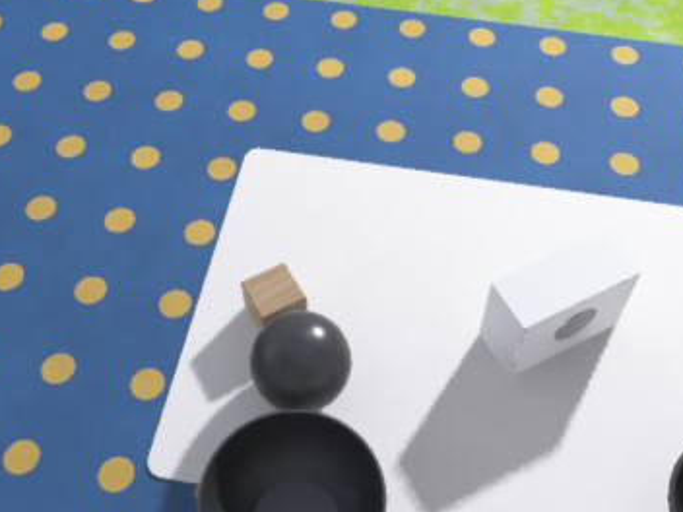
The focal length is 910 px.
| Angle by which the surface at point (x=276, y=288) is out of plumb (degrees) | 90 |
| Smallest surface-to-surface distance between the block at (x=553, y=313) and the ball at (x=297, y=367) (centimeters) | 8.2 |
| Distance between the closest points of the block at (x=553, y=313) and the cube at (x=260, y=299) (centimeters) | 10.3 |
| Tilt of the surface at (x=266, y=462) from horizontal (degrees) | 49 |
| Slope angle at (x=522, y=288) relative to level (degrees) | 0 |
